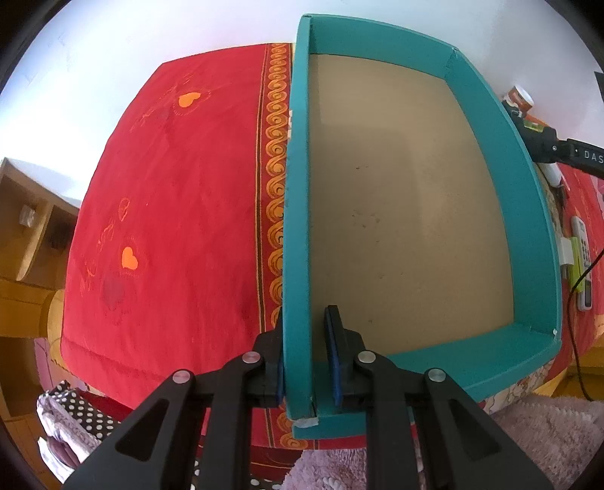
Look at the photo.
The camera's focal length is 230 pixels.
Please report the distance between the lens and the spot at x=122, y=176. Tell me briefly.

The depth of the spot at x=122, y=176 is 6.0 in.

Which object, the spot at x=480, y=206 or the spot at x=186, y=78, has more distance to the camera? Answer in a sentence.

Looking at the spot at x=480, y=206 and the spot at x=186, y=78, the one further back is the spot at x=186, y=78.

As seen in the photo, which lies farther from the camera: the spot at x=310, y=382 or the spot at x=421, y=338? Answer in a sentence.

Between the spot at x=421, y=338 and the spot at x=310, y=382, the one that lies farther from the camera is the spot at x=421, y=338.

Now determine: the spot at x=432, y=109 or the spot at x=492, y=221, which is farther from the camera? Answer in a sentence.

Of the pair the spot at x=432, y=109 and the spot at x=492, y=221, the one farther out is the spot at x=432, y=109.

